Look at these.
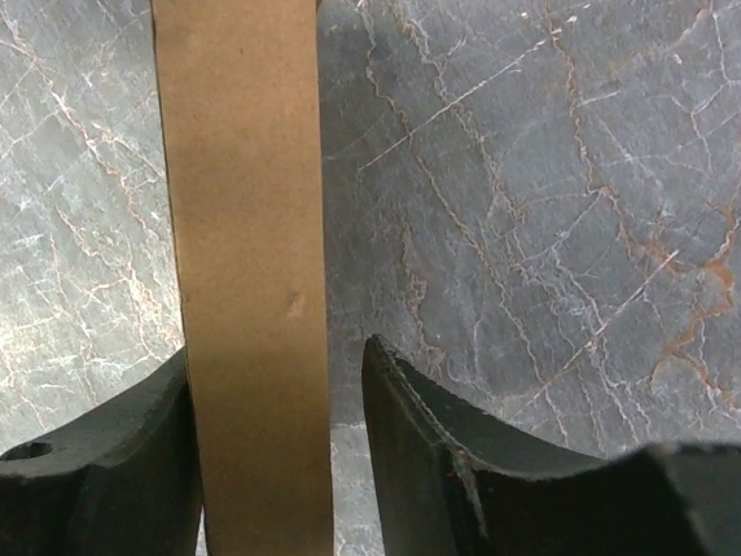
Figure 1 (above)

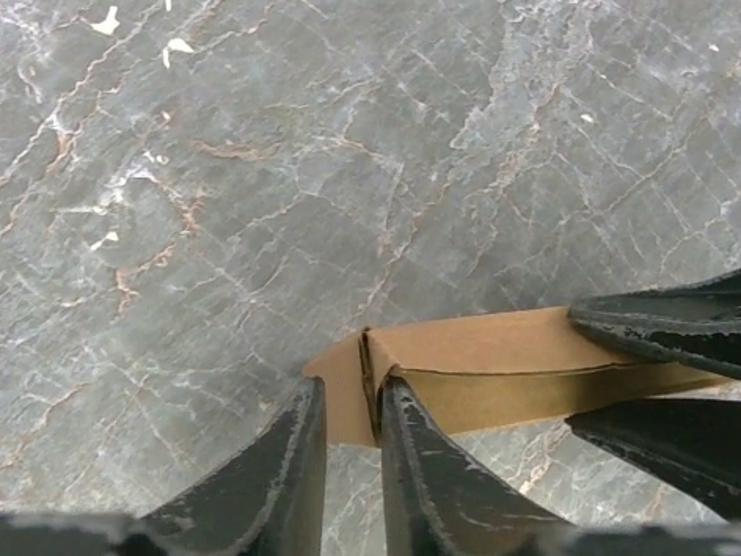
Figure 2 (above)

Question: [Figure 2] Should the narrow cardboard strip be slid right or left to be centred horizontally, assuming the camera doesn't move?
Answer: left

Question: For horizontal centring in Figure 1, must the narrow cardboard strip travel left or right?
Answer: right

